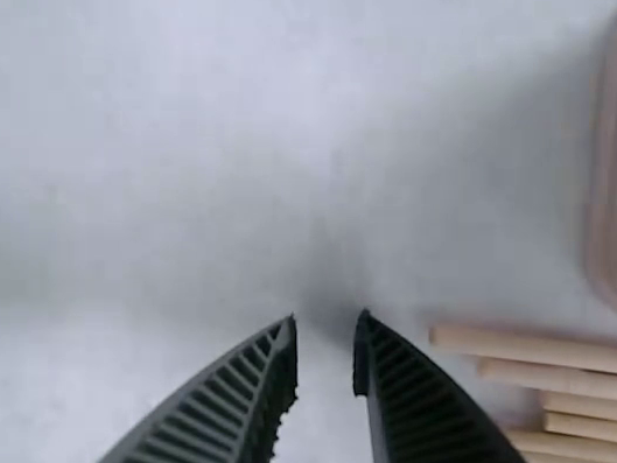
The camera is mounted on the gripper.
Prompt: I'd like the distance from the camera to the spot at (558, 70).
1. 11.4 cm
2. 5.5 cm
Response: 1

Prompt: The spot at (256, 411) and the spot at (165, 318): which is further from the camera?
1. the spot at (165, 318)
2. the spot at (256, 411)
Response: 1

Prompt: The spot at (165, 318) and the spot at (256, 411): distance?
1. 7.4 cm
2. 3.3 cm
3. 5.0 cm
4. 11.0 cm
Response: 3

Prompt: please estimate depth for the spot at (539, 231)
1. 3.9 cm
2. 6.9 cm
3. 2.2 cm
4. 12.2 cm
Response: 4

